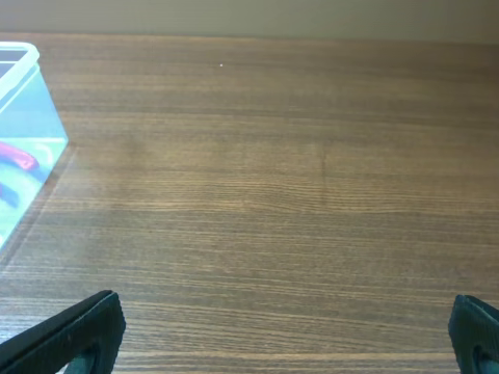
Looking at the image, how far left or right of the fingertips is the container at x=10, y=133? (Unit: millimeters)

Around 234 millimeters to the left.

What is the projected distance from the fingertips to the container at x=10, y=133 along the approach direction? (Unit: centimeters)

I'd say 20.2 centimeters.

